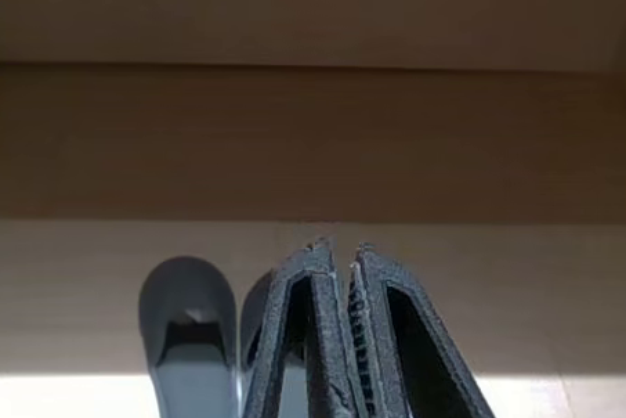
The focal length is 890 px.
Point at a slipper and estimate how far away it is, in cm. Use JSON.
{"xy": [181, 307], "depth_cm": 99.3}
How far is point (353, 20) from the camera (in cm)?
140.0
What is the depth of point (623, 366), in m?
1.008
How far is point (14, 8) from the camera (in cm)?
138.1
